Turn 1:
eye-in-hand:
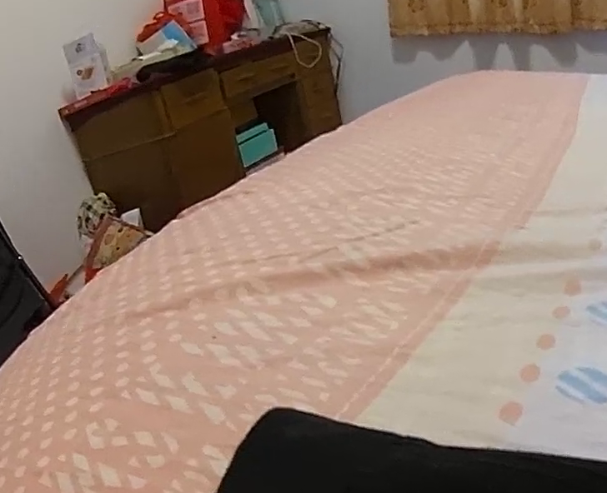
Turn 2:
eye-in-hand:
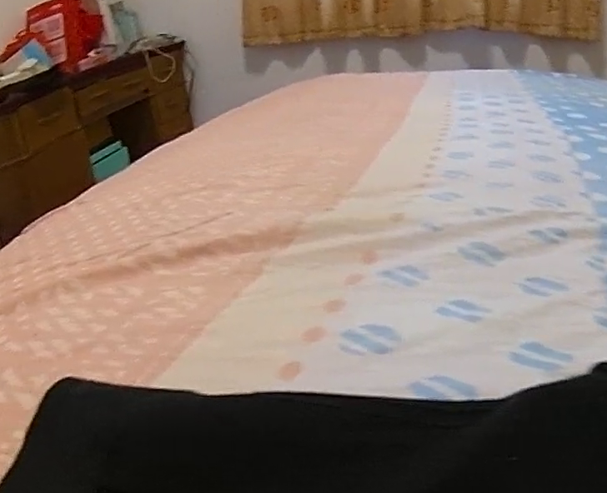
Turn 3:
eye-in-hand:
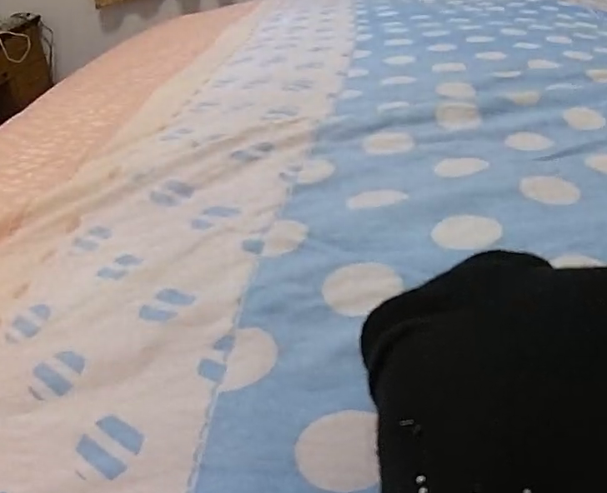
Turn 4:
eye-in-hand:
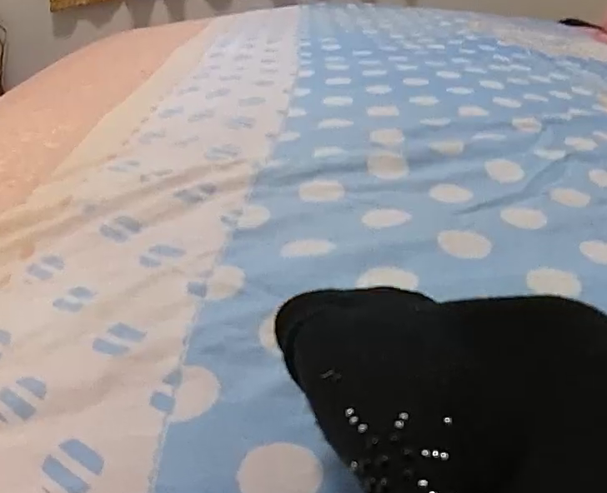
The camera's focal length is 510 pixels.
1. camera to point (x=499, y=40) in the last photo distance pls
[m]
Roughly 0.88 meters
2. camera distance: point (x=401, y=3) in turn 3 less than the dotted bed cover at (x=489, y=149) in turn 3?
No
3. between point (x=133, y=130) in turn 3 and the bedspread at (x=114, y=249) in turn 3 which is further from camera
Point (x=133, y=130) in turn 3
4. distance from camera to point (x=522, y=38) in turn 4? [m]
Roughly 0.94 meters
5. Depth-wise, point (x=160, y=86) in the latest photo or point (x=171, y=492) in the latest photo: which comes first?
Point (x=171, y=492) in the latest photo
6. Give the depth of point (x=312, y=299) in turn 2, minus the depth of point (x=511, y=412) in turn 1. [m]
0.09 meters
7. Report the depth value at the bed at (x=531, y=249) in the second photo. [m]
Roughly 0.33 meters
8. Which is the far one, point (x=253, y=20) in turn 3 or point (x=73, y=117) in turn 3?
Point (x=253, y=20) in turn 3
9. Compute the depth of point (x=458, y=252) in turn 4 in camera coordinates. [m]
Roughly 0.28 meters
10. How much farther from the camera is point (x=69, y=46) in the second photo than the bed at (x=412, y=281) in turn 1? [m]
1.67 meters
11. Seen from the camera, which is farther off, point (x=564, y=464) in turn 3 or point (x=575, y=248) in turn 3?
Point (x=575, y=248) in turn 3
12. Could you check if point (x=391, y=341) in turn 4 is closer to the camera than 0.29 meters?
Yes
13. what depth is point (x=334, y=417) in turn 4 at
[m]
Roughly 0.12 meters
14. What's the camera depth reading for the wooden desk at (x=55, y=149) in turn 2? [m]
Roughly 1.66 meters
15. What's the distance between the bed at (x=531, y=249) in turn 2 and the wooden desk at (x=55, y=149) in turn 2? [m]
Roughly 1.73 meters
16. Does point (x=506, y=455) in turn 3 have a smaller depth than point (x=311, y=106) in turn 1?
Yes
